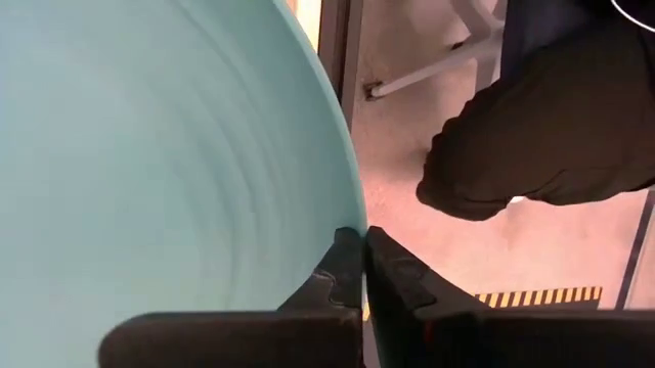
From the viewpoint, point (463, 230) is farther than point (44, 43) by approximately 1.107 m.
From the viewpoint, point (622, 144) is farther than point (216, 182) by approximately 0.218 m.
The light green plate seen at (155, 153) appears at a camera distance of 0.132 m.
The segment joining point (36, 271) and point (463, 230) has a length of 1.250 m.
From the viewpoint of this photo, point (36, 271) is 0.132 m away.
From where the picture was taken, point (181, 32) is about 0.113 m away.
